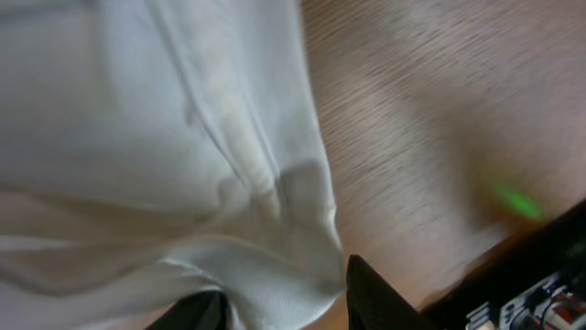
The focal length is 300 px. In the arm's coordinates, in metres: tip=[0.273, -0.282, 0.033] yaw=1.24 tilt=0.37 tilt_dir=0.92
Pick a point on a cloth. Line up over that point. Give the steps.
Cloth: pixel (168, 196)
Going straight down, the gripper lands at: (259, 193)
Error right in the picture ≈ -0.036 m
Error up in the picture ≈ 0.007 m
Picture right, in the arm's axes = (cos(yaw), sin(yaw)) = (cos(1.24), sin(1.24)) = (0.325, 0.946)
Picture up, in the arm's axes = (-sin(yaw), cos(yaw)) = (-0.946, 0.325)
Move = error right × picture right + error up × picture up = -0.036 × (0.325, 0.946) + 0.007 × (-0.946, 0.325) = (-0.018, -0.032) m
Target = tip + move = (0.273, -0.282) + (-0.018, -0.032) = (0.255, -0.314) m
Distance to move = √((-0.018)² + (-0.032)²) = 0.037 m
Already lined up (within 0.02 m)? 0.037 ≥ 0.02, so no
